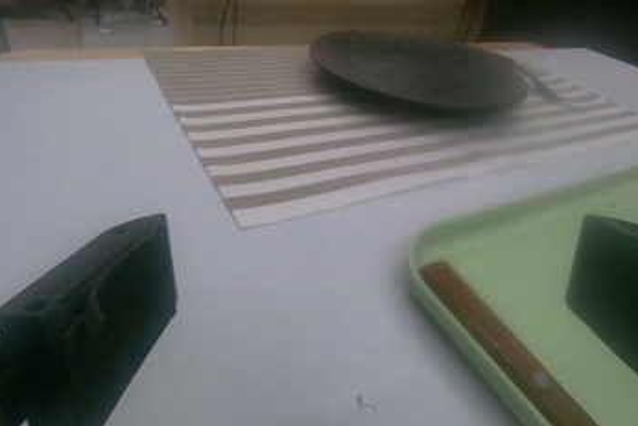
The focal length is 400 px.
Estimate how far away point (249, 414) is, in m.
0.131
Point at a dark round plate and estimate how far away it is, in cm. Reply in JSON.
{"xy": [426, 71], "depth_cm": 41.5}
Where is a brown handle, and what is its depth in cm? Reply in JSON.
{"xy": [541, 388], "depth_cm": 13.5}
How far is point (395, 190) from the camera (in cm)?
24.6
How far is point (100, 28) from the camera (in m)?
2.632
